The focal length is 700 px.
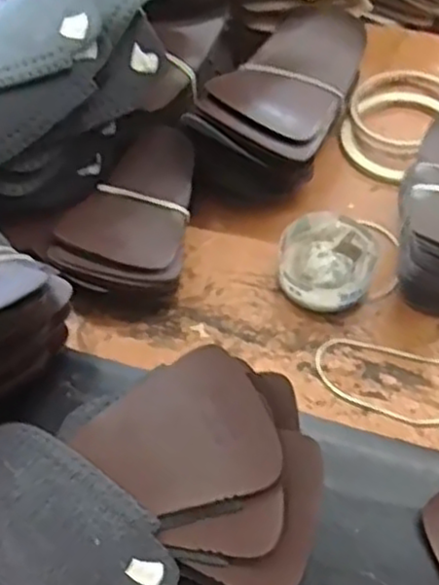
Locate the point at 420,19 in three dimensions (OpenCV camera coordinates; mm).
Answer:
(176, -236, 678)

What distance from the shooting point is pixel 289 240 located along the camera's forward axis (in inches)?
19.86

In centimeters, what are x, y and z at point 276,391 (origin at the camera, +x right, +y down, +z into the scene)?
(3.2, 5.6, 39.3)

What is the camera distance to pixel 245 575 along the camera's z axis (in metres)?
0.351

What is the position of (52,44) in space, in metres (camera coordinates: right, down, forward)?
(-0.111, -0.161, 0.482)

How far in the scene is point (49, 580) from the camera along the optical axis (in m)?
0.344

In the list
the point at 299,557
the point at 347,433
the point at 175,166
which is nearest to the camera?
the point at 299,557

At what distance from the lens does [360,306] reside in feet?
1.618

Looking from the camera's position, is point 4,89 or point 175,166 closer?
point 4,89

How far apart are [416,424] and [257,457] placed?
122 mm

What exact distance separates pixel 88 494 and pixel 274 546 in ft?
0.338

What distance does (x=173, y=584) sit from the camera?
34.5cm

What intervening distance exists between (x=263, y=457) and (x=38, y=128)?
262 millimetres

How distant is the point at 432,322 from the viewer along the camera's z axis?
0.484m

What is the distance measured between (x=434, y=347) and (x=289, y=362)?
0.314 ft

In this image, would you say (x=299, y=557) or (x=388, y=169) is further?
(x=388, y=169)

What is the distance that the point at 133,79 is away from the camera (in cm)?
50.7

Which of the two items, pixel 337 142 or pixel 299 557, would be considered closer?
pixel 299 557

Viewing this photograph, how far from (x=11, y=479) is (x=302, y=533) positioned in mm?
160

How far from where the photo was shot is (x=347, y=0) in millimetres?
611

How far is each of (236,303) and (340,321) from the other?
0.235 ft

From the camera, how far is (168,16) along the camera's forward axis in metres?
0.595

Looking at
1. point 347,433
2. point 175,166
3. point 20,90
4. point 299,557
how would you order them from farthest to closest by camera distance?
point 175,166 > point 20,90 > point 347,433 > point 299,557
